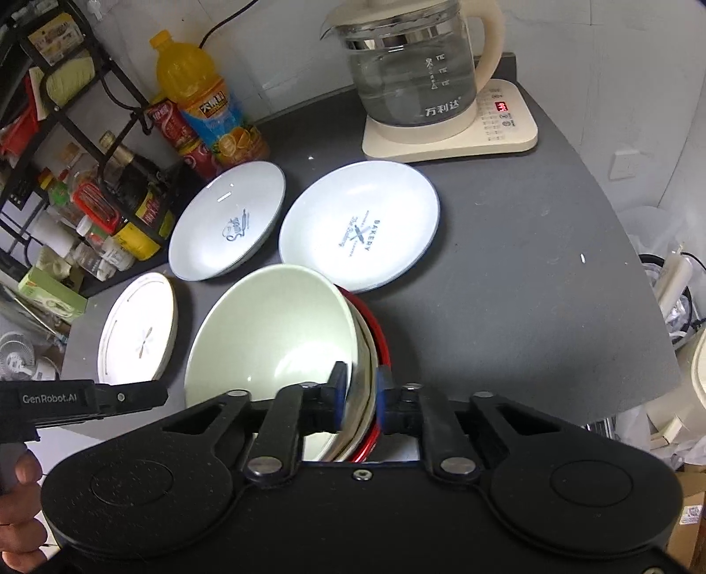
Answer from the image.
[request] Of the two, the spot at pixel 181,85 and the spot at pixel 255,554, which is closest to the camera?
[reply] Comparing how far the spot at pixel 181,85 and the spot at pixel 255,554 are from the camera, the nearer is the spot at pixel 255,554.
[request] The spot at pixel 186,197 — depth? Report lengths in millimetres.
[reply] The camera depth at the spot at pixel 186,197 is 521 millimetres.
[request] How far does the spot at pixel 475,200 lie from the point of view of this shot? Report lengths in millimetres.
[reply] The spot at pixel 475,200 is at a depth of 341 millimetres.
